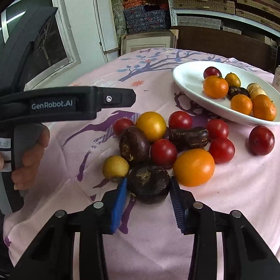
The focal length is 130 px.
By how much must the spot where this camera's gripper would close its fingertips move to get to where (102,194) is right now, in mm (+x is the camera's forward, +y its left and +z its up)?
(5, 51, -15)

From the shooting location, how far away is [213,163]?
0.10m

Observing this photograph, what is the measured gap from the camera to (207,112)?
18.8 centimetres

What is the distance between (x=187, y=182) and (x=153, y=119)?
0.08 m

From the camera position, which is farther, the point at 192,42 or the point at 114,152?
the point at 192,42

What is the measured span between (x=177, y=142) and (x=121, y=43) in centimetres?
154.1

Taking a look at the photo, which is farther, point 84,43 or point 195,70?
point 84,43

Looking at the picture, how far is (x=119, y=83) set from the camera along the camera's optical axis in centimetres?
30.9

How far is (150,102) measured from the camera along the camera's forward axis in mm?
227

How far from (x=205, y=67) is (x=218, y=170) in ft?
0.92

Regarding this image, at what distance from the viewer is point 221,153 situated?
0.12 m

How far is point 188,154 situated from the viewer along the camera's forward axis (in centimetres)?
11.6

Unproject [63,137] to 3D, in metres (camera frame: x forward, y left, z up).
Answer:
(0.212, 0.139, 0.007)

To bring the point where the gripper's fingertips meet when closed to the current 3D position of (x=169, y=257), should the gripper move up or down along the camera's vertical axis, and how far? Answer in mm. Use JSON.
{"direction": "down", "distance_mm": 57}

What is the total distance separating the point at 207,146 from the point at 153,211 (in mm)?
98

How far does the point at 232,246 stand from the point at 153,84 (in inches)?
11.61

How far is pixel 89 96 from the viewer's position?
69mm

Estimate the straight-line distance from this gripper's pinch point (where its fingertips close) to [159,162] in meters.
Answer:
0.02

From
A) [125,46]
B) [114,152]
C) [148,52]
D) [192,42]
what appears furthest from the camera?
[125,46]

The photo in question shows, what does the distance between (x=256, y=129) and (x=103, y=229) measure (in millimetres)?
185

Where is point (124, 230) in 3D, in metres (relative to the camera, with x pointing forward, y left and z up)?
(0.103, 0.016, -0.084)

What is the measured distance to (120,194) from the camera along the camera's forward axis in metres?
0.09

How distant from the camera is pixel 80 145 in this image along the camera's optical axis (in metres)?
0.19

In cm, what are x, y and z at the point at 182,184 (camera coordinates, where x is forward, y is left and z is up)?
(11.3, -3.9, -4.1)

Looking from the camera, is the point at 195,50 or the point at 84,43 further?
the point at 84,43

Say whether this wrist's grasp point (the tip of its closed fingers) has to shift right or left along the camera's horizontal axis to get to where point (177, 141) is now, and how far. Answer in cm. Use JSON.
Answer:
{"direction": "right", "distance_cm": 2.8}

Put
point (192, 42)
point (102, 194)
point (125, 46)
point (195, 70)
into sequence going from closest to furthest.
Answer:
point (102, 194) → point (195, 70) → point (192, 42) → point (125, 46)
